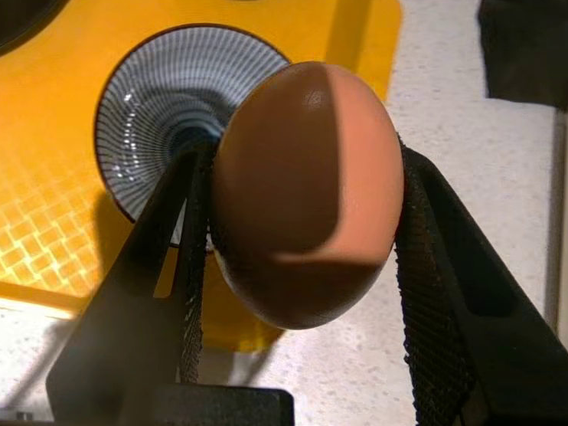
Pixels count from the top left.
Query: I'd like to know the width of the small smooth light-brown egg. [inches]
Result: Close to 1.7 in.
Query: How long would the small smooth light-brown egg be if I held it up to a ruler? [inches]
Result: 2.4 in, roughly.
Query: I'd like the distance from the camera to the small smooth light-brown egg. [inches]
Result: Around 3.9 in.
